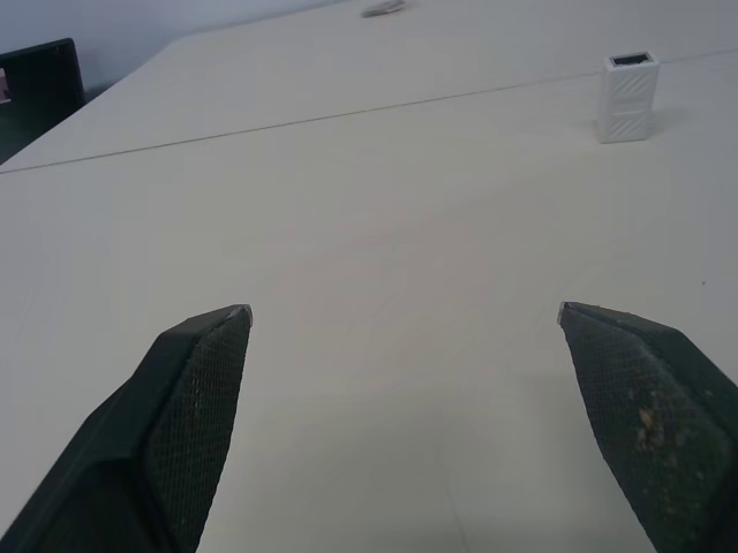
Prompt: 0.03 metres: is point x=177, y=495 farther than that from the camera?
Response: Yes

Prompt: Do you think point x=424, y=489 or point x=605, y=369 is closer to the camera?
Response: point x=605, y=369

Prompt: Looking at this photo, what's the depth of point x=645, y=466 (meters)? Digits only.
Response: 0.070

Prompt: Can you tell me which is farther away, point x=633, y=84 or point x=625, y=346?
Response: point x=633, y=84

Prompt: Is point x=102, y=407 nearer than 0.04 metres to the camera or not?
Response: No

Prompt: Between point x=102, y=407 and point x=645, y=466, what's the distance (meters)? Digits only.
Response: 0.082

